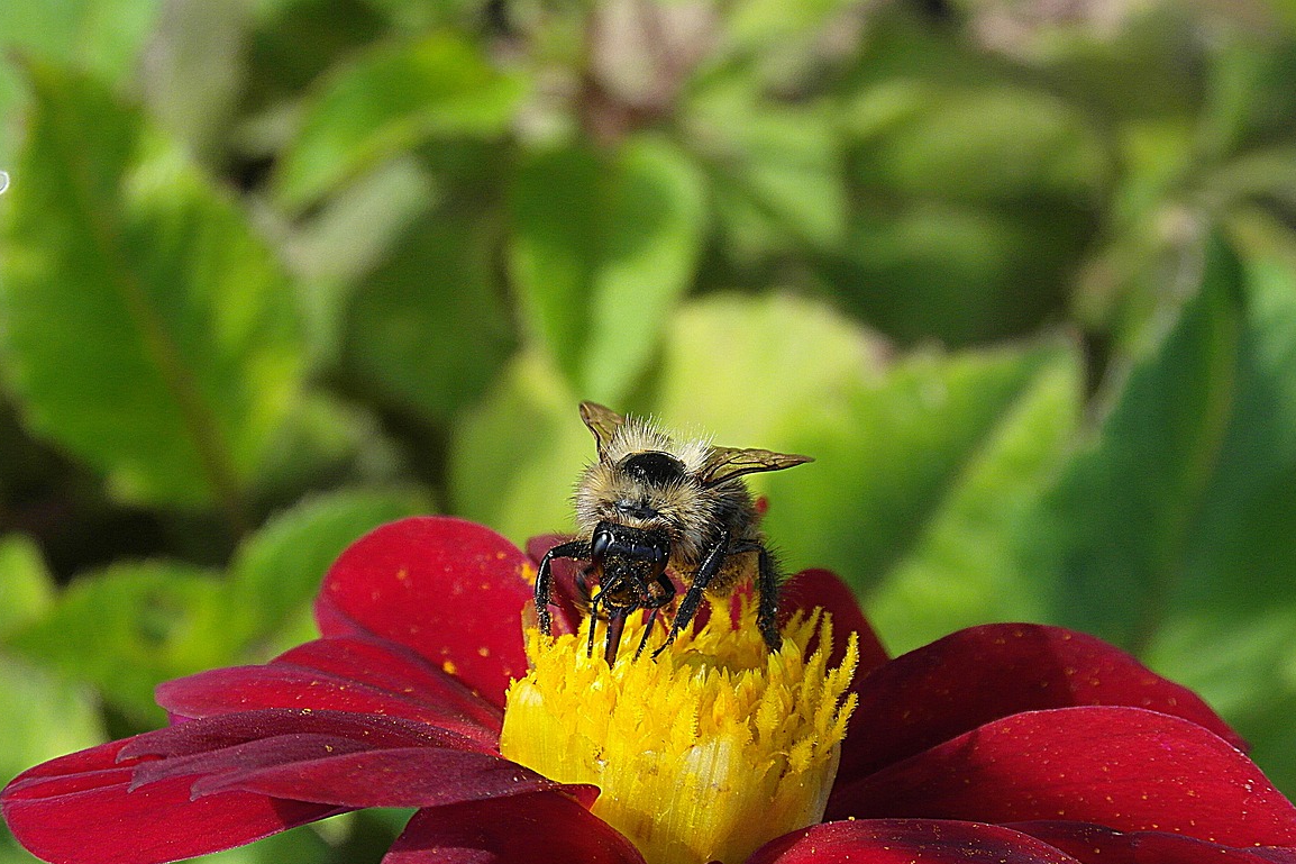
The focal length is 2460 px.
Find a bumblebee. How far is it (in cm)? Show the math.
Position in the image: (663, 528)
Endpoints: (534, 591), (810, 458)
Size in the image = √((810 − 534)² + (591 − 458)²) = 306 px
Actual size ≈ 1.6 cm
Distance from the camera = focal length × actual size / size in the image = 2460 × 1.6 / 306 = 12.9 cm
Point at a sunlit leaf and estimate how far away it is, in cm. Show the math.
Position in the image: (144, 305)
Endpoints: (40, 67), (226, 508)
Size in the image = √((226 − 40)² + (508 − 67)²) = 479 px
Actual size ≈ 4.3 cm
Distance from the camera = focal length × actual size / size in the image = 2460 × 4.3 / 479 = 22.1 cm
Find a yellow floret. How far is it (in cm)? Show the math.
Position in the image: (688, 734)
Endpoints: (504, 725), (843, 736)
Size in the image = √((843 − 504)² + (736 − 725)²) = 339 px
Actual size ≈ 1.8 cm
Distance from the camera = focal length × actual size / size in the image = 2460 × 1.8 / 339 = 13.1 cm
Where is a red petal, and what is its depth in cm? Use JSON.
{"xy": [1087, 781], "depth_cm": 12.4}
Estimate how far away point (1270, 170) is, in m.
0.273
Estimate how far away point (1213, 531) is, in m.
0.182
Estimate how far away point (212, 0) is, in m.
0.265
